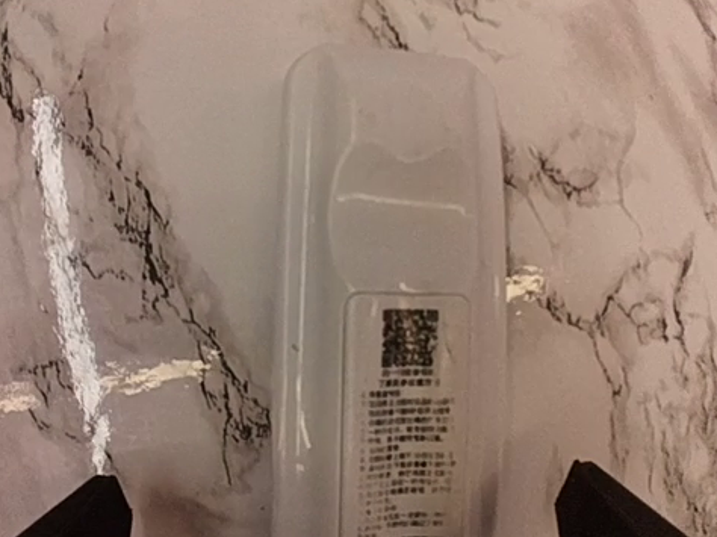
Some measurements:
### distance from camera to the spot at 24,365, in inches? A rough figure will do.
4 inches or so.

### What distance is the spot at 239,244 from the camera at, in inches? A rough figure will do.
Its depth is about 4 inches.

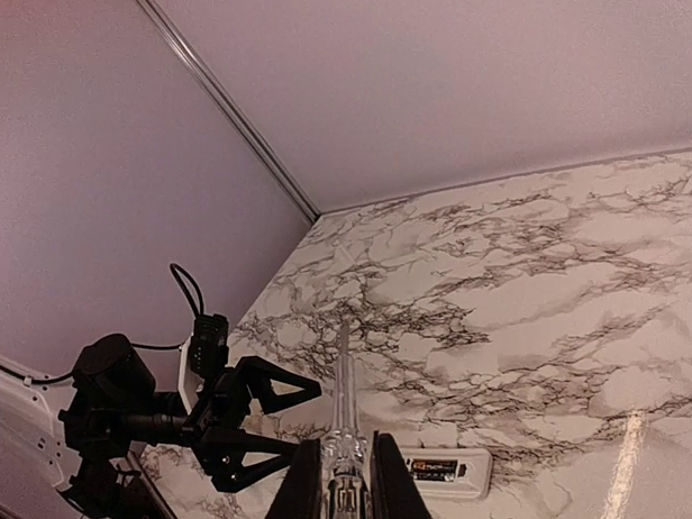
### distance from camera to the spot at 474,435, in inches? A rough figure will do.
13 inches or so.

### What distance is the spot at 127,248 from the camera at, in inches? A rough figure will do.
Its depth is about 28 inches.

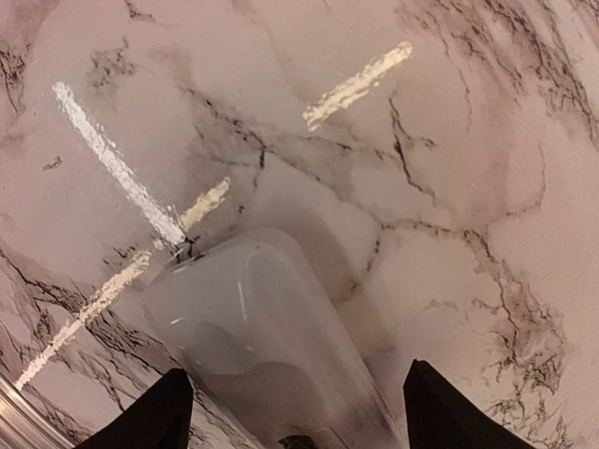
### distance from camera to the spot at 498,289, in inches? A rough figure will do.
4 inches or so.

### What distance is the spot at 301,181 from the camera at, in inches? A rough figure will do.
Its depth is about 3 inches.

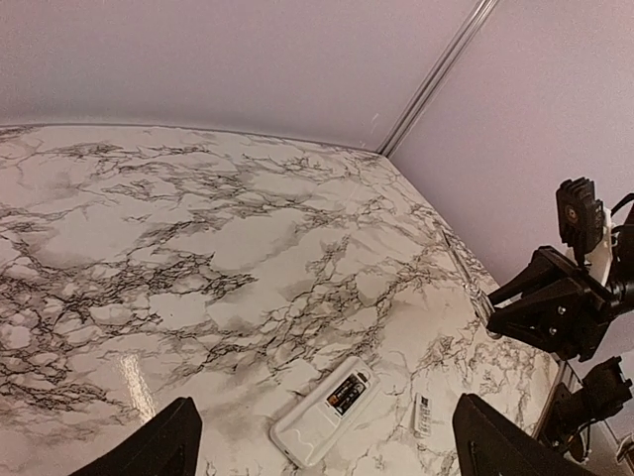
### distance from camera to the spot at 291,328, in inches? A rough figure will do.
14 inches or so.

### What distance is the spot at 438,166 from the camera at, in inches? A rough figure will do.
Its depth is about 33 inches.

